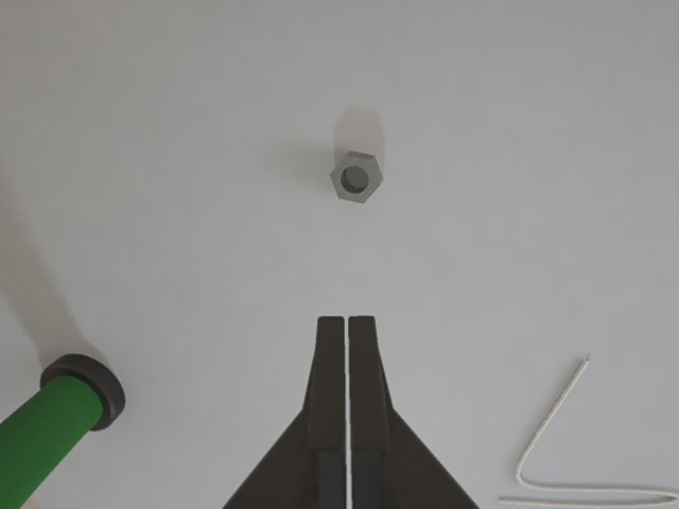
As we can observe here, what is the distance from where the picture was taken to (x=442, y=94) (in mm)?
304

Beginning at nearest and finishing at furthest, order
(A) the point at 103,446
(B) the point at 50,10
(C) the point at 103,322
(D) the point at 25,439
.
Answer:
1. (B) the point at 50,10
2. (D) the point at 25,439
3. (C) the point at 103,322
4. (A) the point at 103,446

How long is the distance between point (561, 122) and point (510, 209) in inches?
2.54

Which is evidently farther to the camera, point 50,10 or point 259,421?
point 259,421

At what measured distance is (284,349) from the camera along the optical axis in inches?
16.47

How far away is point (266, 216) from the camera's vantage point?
0.369 metres

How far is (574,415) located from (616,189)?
19.2 centimetres

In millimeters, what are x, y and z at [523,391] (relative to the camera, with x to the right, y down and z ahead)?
(153, 114, 381)

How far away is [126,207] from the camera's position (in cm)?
39.5

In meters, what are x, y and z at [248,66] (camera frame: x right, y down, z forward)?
(-0.064, -0.134, 0.325)

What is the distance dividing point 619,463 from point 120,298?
0.470 m

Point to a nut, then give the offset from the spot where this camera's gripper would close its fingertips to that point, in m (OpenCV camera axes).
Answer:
(349, 189), offset (0.006, -0.068, 0.232)

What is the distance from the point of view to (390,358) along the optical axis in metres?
0.397

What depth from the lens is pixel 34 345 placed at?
1.610 ft

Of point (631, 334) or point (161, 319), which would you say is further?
point (161, 319)

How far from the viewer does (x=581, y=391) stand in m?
0.369

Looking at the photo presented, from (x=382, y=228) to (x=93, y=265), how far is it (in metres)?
0.276

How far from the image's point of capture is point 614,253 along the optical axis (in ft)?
1.052
